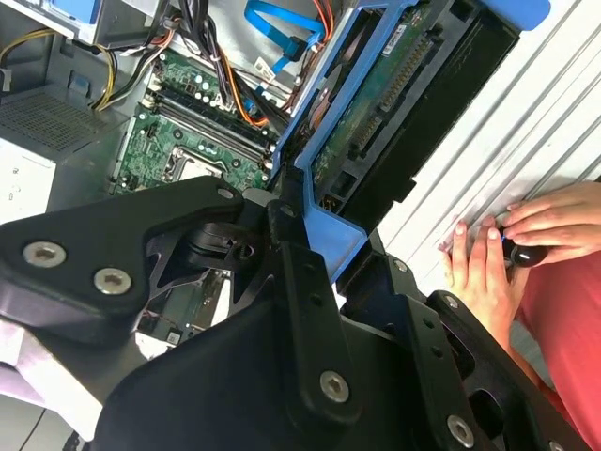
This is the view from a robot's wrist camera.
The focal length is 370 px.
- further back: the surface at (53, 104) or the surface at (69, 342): the surface at (53, 104)
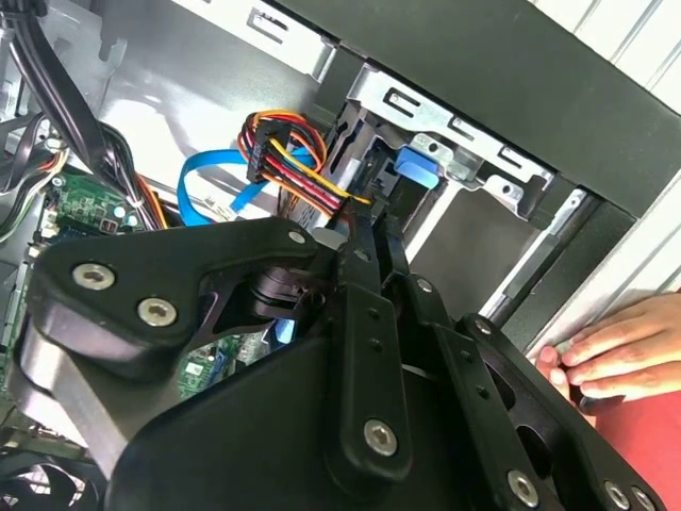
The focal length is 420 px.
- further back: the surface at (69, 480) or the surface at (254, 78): the surface at (69, 480)
